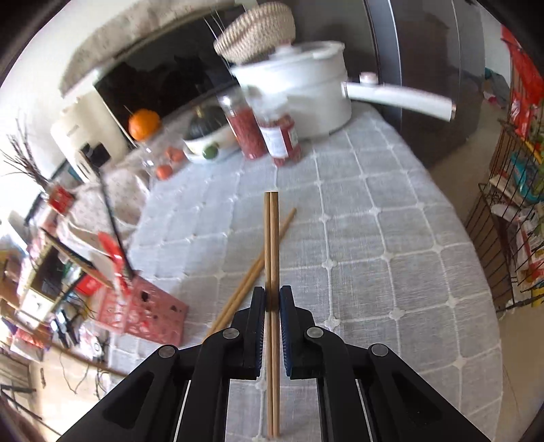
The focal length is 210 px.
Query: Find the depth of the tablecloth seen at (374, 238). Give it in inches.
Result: ~9.3in
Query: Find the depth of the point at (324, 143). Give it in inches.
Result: ~14.1in
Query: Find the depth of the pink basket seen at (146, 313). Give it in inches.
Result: ~7.7in
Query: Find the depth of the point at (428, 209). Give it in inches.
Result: ~8.9in
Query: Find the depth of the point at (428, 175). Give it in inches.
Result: ~10.0in
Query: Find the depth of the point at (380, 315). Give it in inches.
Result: ~7.4in
